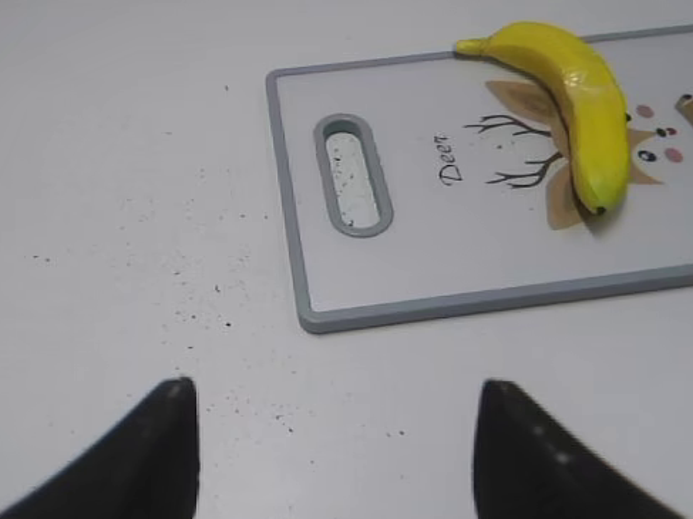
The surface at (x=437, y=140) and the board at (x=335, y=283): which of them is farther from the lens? the surface at (x=437, y=140)
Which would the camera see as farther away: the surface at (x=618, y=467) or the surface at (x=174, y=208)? the surface at (x=174, y=208)
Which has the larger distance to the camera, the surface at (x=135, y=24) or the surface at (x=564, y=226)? the surface at (x=135, y=24)
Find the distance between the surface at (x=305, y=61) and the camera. 51.4 centimeters
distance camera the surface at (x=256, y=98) 48.9 centimeters
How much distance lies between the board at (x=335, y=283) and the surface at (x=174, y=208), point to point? 11.6 centimeters
